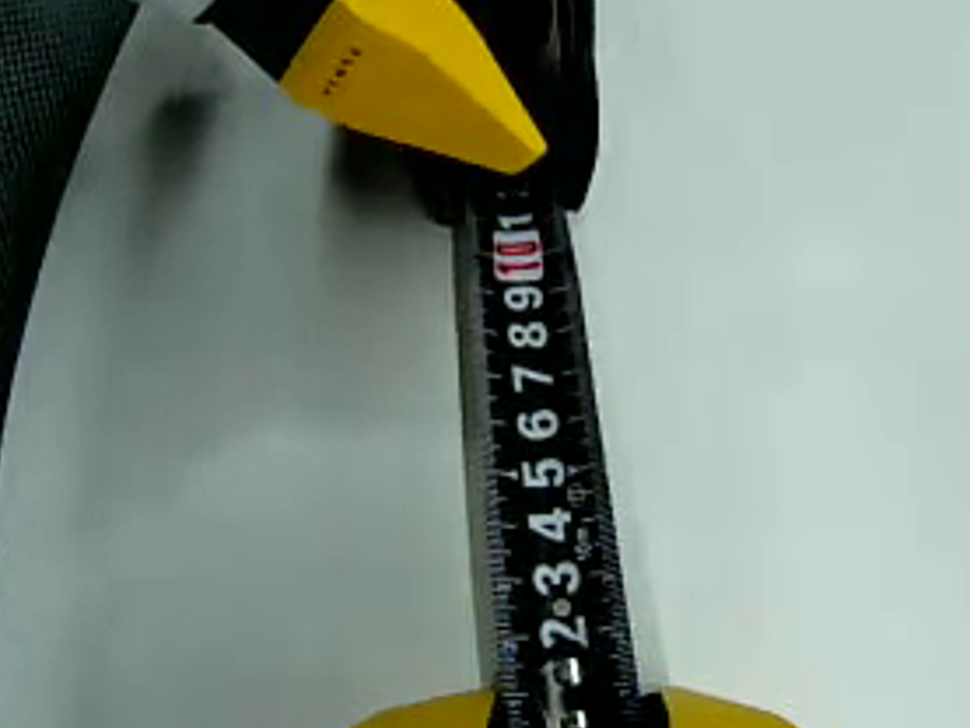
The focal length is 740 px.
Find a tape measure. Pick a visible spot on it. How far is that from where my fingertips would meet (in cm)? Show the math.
Where the fingertips would meet: pixel (599, 661), depth: about 12.5 cm
Tape measure: pixel (565, 680), depth: about 10.6 cm
Forward = object depth - fingertip depth = 10.6 - 12.5 = -1.9 cm
Right of the fingertips: about -0.6 cm
Down from the fingertips: about -0.6 cm
Distance = sqrt(forward^2 + right^2 + down^2) = sqrt((-1.9)^2 + (-0.6)^2 + (-0.6)^2) = 2.1 cm
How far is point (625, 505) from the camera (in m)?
0.15
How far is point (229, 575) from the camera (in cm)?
14.0
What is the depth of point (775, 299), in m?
0.17
